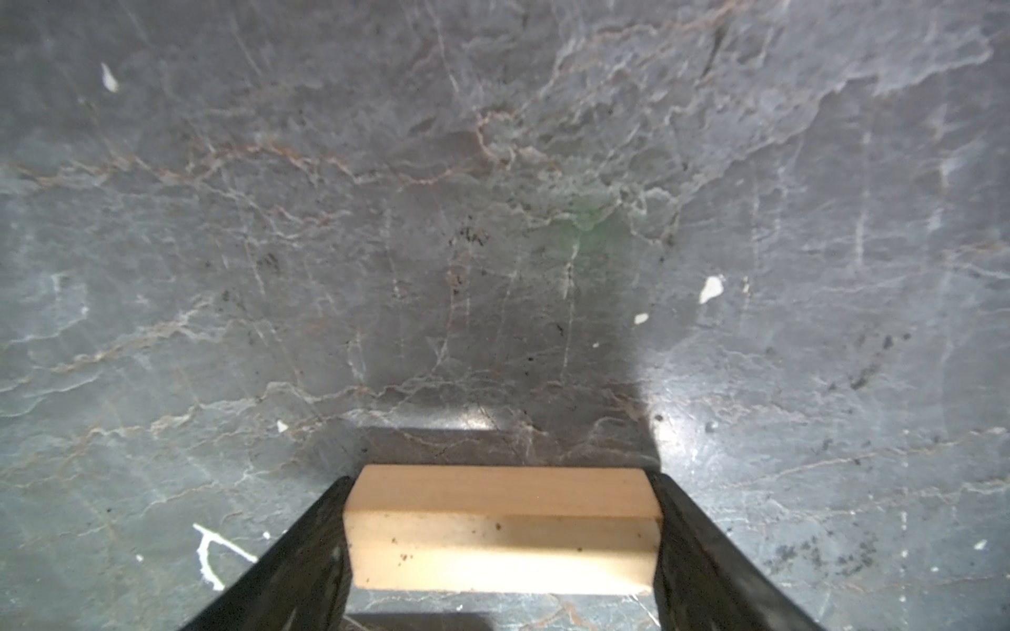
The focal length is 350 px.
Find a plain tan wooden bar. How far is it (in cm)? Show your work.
Location: (447, 529)
Opposite edges: (345, 526), (659, 532)
Size in the image = √((659 − 345)² + (532 − 526)²) = 314 px
Physical size ≈ 7.3 cm
Distance from the camera = focal length × physical size ÷ size in the image = 350 × 7.3 ÷ 314 = 8.1 cm
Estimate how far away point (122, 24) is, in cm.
6.9
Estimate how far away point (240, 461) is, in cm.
9.8
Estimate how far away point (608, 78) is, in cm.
6.9
